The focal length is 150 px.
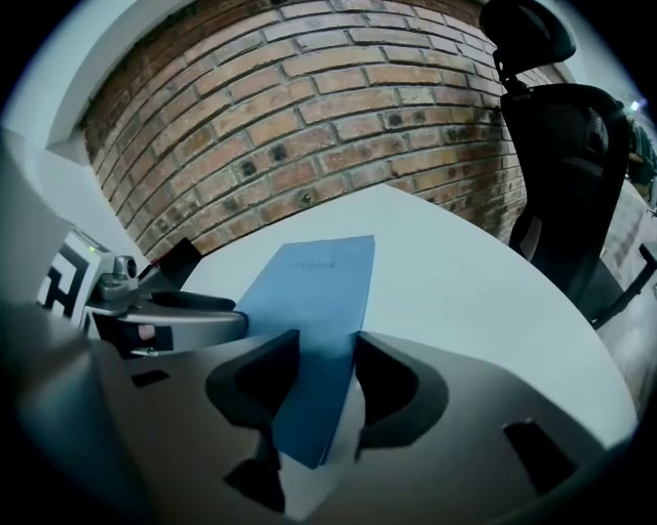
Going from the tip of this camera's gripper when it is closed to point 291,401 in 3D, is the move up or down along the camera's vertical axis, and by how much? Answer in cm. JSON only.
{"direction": "down", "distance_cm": 4.9}

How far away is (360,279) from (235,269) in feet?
0.779

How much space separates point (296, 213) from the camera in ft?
1.263

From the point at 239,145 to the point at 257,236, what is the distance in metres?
0.215

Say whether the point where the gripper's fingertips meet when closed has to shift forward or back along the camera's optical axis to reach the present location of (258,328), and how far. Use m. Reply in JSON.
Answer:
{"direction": "forward", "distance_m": 0.020}

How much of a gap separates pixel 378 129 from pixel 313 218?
267 mm

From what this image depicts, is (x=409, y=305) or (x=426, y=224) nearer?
(x=409, y=305)

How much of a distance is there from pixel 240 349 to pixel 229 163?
390 mm

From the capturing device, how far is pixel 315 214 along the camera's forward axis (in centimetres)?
32.9

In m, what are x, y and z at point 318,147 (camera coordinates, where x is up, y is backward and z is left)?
(0.249, -0.302, 0.018)

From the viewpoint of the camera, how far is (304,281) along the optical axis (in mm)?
140

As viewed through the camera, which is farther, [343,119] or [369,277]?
[343,119]

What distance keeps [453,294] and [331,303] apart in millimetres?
101

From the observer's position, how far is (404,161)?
0.341m

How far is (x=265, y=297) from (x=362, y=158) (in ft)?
1.197

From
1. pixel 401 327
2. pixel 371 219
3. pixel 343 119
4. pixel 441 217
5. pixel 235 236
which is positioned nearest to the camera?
pixel 401 327

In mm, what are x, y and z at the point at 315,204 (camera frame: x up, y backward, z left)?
(136, -378, 28)

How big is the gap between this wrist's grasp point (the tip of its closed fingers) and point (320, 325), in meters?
0.007

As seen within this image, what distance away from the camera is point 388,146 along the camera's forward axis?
31.6 cm

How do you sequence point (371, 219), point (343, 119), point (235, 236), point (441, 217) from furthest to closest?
point (235, 236) > point (343, 119) > point (371, 219) > point (441, 217)

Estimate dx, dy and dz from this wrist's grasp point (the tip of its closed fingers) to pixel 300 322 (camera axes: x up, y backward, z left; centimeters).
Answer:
(0.1, -1.3, 1.5)

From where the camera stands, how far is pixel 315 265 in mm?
148

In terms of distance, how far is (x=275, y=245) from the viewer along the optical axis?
27.6 centimetres

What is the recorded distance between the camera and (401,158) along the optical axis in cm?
33.6

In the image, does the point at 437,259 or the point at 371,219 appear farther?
the point at 371,219

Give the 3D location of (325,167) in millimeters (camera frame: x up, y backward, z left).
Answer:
(212, -331, 2)

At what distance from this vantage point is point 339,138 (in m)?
0.298
